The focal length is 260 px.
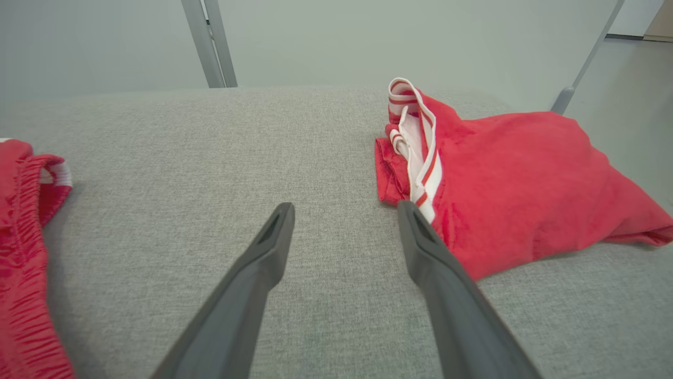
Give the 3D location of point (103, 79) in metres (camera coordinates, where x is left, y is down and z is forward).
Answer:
(0.587, -0.278, 0.631)

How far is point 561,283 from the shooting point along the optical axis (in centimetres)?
15.3

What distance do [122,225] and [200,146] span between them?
0.312 ft

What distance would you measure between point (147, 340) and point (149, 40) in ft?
2.319

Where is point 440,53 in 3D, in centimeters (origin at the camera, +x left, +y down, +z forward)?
(-26.4, -34.4, 65.1)

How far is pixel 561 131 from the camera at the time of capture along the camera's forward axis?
0.214 m

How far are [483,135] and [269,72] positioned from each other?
60.1cm

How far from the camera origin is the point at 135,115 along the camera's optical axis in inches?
11.43

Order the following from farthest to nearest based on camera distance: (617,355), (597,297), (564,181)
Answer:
(564,181) > (597,297) > (617,355)

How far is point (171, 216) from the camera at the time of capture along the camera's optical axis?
181 mm

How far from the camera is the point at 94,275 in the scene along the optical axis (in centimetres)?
14.9

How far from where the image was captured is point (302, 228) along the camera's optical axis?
0.176 metres

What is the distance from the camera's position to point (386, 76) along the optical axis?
0.682 meters

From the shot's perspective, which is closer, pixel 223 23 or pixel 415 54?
pixel 223 23

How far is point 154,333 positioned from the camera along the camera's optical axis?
13.0 centimetres

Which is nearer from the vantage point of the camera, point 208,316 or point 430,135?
point 208,316

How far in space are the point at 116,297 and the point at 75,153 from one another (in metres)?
0.177

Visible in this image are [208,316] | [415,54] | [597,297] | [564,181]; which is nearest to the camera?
[208,316]

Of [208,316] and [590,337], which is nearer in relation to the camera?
[208,316]

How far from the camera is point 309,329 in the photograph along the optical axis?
13.4cm

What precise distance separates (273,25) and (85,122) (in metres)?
0.458

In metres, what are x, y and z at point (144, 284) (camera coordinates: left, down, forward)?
(0.110, 0.054, 0.147)

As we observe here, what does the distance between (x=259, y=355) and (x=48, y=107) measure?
0.431 meters
